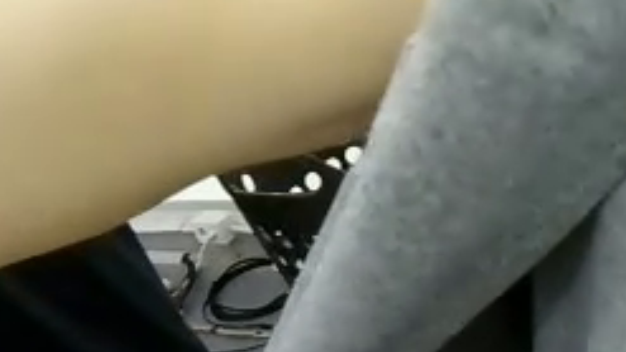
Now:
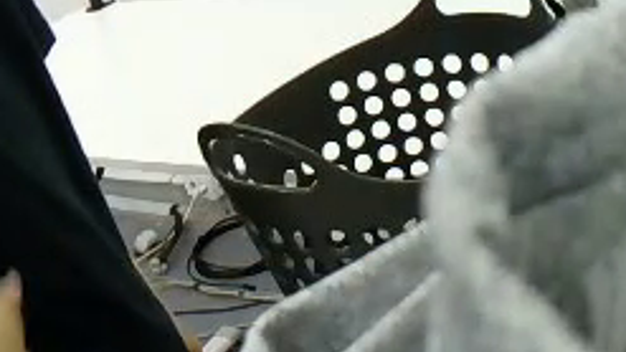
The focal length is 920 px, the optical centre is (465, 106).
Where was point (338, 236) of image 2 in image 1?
hidden
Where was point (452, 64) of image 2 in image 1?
hidden
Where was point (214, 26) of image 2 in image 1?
hidden
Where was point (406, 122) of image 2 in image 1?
hidden
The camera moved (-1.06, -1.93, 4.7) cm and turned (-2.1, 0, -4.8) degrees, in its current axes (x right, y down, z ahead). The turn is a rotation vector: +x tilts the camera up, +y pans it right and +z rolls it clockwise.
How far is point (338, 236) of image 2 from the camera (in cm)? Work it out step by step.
Match in image 1: hidden, so can't triangulate
Estimated depth ~ 48.5 cm
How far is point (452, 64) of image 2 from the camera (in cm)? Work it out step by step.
Match in image 1: hidden, so can't triangulate
Estimated depth ~ 66.9 cm
